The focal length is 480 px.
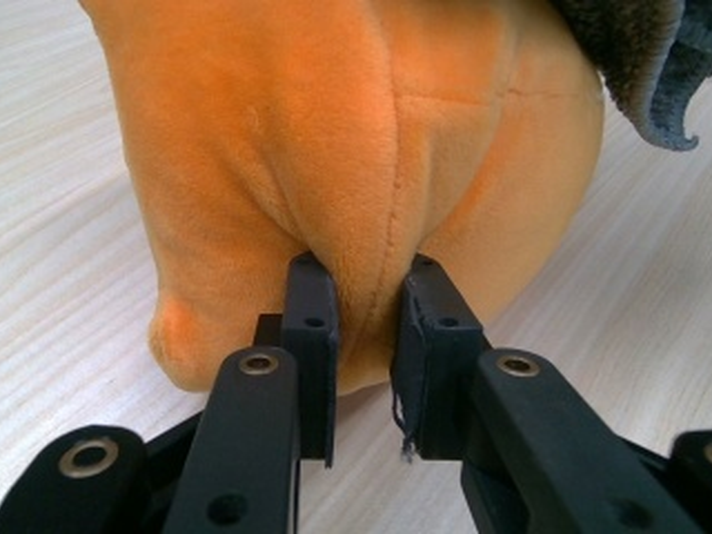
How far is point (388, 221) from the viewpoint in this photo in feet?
0.265

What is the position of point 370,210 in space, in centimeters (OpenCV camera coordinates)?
(0.2, -0.9, 7.9)

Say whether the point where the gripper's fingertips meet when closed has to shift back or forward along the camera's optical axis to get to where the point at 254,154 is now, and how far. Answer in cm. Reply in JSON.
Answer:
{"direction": "back", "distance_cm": 3.1}

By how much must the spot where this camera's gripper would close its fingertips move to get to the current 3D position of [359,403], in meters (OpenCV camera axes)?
(0.000, 0.034, 0.032)

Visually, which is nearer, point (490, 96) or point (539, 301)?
point (490, 96)

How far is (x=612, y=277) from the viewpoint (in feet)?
0.614

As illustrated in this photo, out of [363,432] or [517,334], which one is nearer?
[363,432]

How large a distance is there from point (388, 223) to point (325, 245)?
1.1cm

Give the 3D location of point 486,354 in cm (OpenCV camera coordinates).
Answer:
(1.7, 1.2, 6.6)

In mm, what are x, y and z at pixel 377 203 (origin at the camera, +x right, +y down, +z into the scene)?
(3, -10, 79)

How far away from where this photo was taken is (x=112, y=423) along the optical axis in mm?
134

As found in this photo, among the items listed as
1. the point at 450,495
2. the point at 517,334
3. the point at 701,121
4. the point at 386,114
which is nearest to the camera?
the point at 386,114

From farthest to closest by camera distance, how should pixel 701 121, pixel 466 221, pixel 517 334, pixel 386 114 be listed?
pixel 701 121 → pixel 517 334 → pixel 466 221 → pixel 386 114

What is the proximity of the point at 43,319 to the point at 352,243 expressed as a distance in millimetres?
126

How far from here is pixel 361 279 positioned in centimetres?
8.4

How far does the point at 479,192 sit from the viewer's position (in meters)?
0.096

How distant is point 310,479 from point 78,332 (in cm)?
8.8

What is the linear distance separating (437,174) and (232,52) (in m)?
0.041

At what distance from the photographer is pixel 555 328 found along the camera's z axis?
0.170 meters

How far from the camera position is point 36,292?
6.19 inches

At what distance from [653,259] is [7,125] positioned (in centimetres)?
28.2

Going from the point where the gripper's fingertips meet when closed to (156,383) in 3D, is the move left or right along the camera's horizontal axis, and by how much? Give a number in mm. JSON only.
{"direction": "left", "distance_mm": 62}

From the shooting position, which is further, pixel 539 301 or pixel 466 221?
pixel 539 301

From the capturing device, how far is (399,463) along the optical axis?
0.136m

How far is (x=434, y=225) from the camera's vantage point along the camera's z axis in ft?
0.305

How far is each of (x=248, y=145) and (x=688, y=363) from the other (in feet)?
0.530

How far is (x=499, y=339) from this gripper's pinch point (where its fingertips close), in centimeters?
7.1
